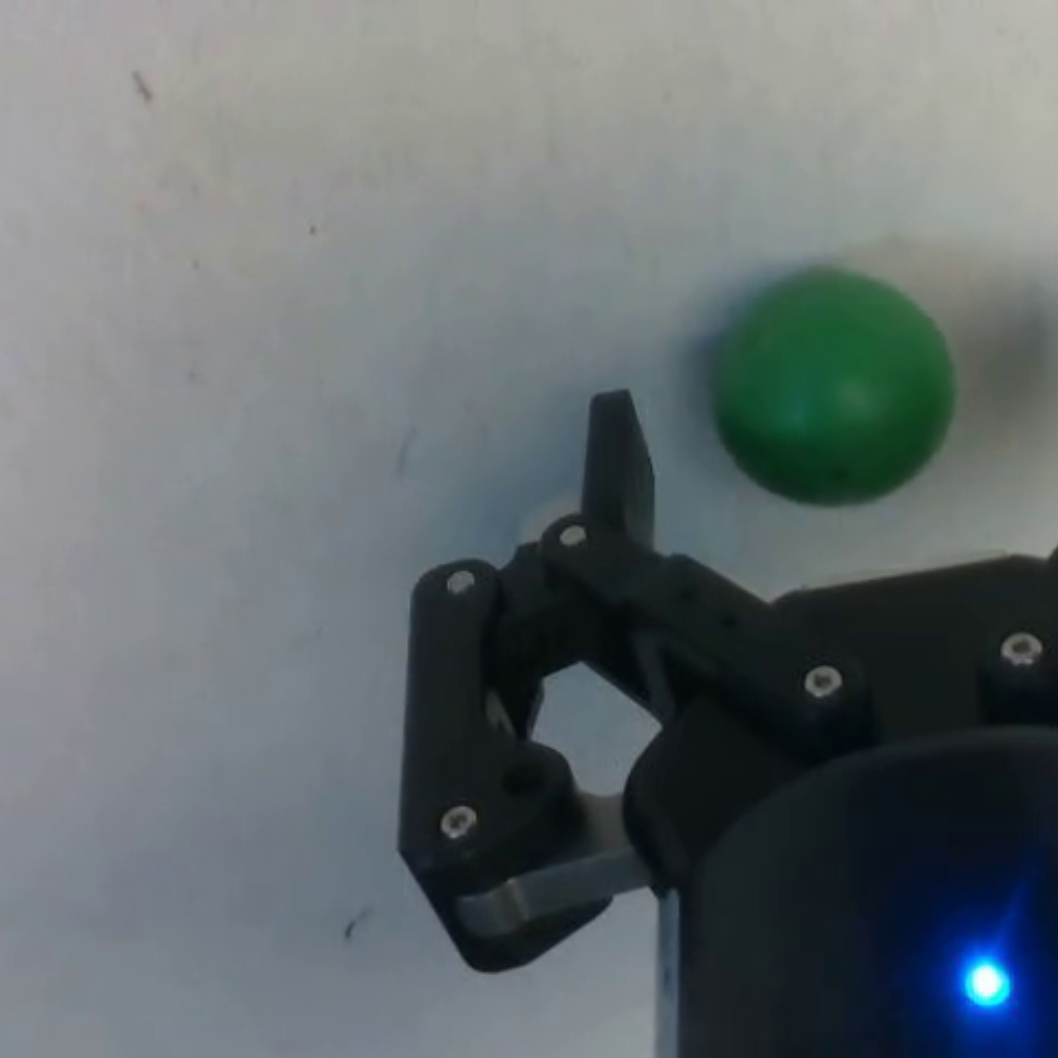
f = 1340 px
- Would the small green ball go between two walls 2 centimeters apart?
= nope
